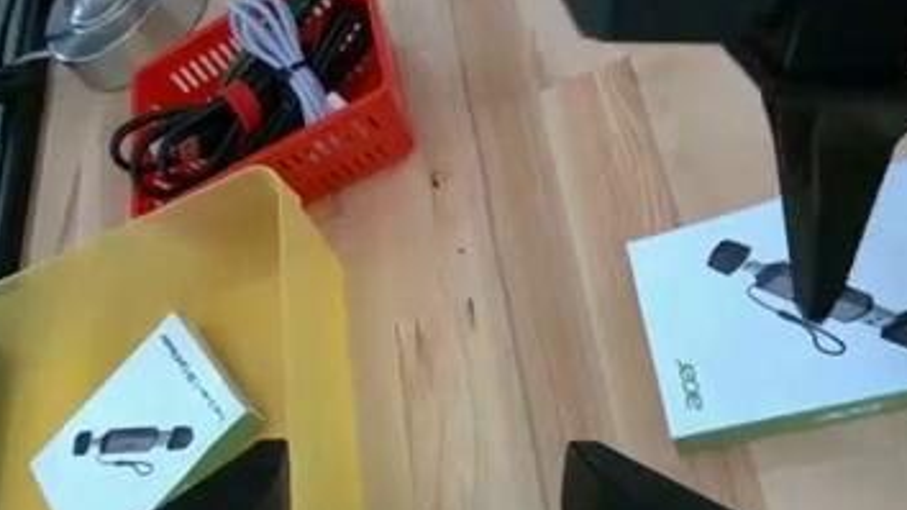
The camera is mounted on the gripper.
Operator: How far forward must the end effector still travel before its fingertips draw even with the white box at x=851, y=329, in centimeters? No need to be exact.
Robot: 16
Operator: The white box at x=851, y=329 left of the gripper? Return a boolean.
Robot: false
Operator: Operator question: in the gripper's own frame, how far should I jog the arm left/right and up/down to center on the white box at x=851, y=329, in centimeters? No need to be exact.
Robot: 16 to the right and 4 down
